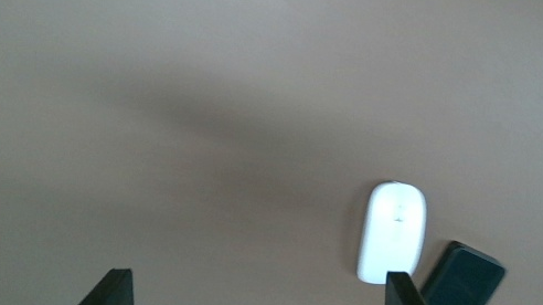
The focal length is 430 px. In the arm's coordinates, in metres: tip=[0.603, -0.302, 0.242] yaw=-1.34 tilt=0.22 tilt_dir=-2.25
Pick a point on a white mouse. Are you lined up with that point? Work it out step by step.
White mouse: at (395, 223)
Where the gripper would land: (239, 119)
Error right in the picture ≈ 0.150 m
Error up in the picture ≈ -0.113 m
Picture right, in the arm's axes = (cos(yaw), sin(yaw)) = (cos(-1.34), sin(-1.34)) = (0.229, -0.973)
Picture up, in the arm's axes = (-sin(yaw), cos(yaw)) = (0.973, 0.229)
Move = error right · picture right + error up · picture up = 0.150 · (0.229, -0.973) + (-0.113) · (0.973, 0.229) = (-0.076, -0.172) m
Target = tip + move = (0.603, -0.302) + (-0.076, -0.172) = (0.527, -0.474) m
Distance to move = √((-0.076)² + (-0.172)²) = 0.188 m
Lined up (within 0.02 m)? 0.188 ≥ 0.02, so no
